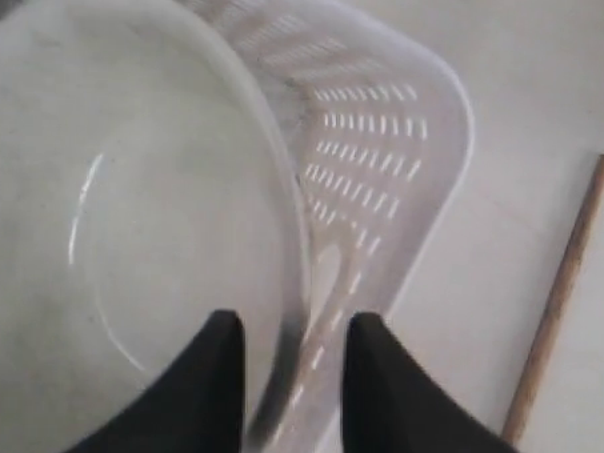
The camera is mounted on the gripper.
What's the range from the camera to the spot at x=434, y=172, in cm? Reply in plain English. From where the picture was taken, the spot at x=434, y=172 is about 23.0 cm away.
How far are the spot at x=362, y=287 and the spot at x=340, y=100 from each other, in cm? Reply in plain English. The spot at x=362, y=287 and the spot at x=340, y=100 sit about 6.6 cm from each other.
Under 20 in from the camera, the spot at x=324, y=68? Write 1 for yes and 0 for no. 1
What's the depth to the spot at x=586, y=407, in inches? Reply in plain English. The distance between the lens and the spot at x=586, y=407 is 10.3 in.
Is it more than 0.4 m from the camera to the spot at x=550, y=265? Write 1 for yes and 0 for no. 0
